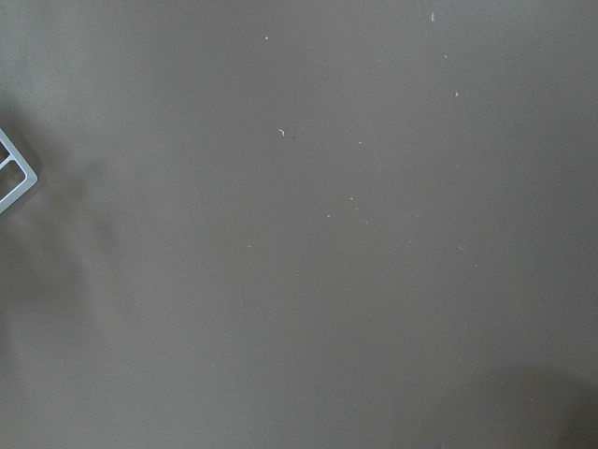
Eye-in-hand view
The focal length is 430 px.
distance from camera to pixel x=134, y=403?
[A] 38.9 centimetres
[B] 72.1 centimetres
A
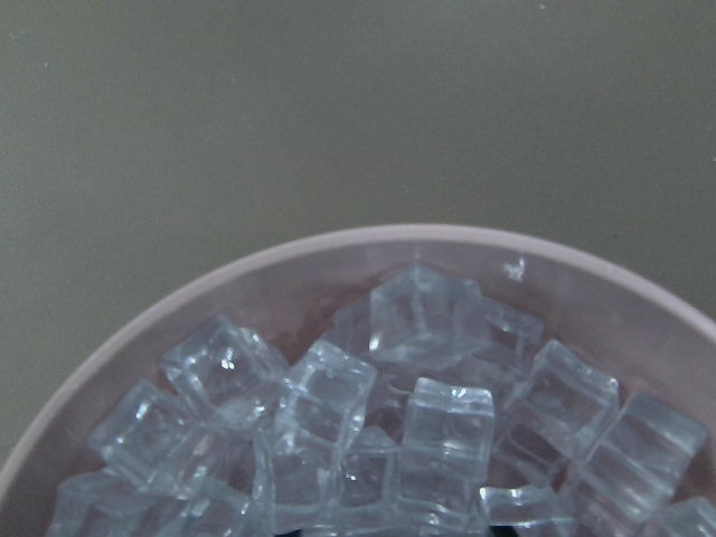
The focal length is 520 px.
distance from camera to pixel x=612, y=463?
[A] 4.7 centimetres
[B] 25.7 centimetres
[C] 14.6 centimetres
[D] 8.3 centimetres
C
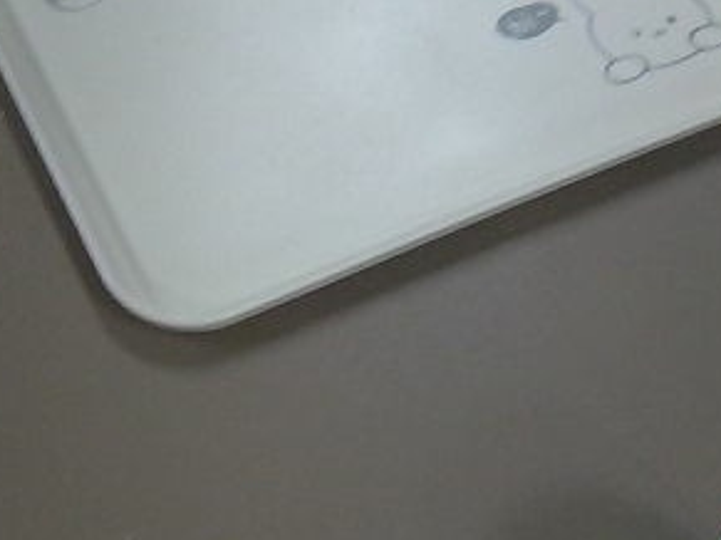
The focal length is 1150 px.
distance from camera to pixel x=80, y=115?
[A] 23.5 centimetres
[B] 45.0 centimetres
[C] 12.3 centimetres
B
